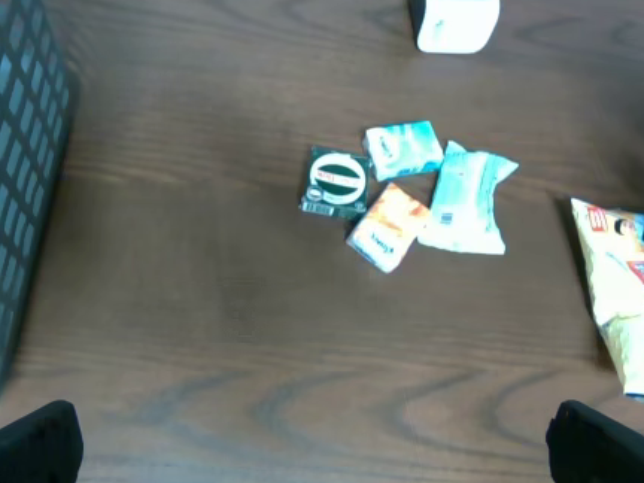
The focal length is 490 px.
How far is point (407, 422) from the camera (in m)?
0.433
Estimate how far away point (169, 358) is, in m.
0.424
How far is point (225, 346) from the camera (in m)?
0.434
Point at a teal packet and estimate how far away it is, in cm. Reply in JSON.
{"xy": [404, 148], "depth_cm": 49.5}
